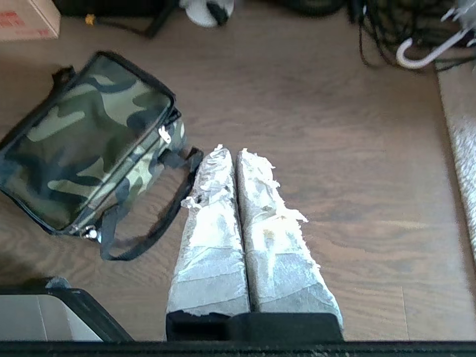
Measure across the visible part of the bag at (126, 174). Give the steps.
True span ≈ 31.6 cm
Edges: (39, 105), (176, 214)
Span in pixels = sqrt((176 - 39)^2 + (214 - 105)^2) = 175 px
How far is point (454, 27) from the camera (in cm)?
69.1
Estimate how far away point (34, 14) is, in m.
0.677
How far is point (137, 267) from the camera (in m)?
0.634
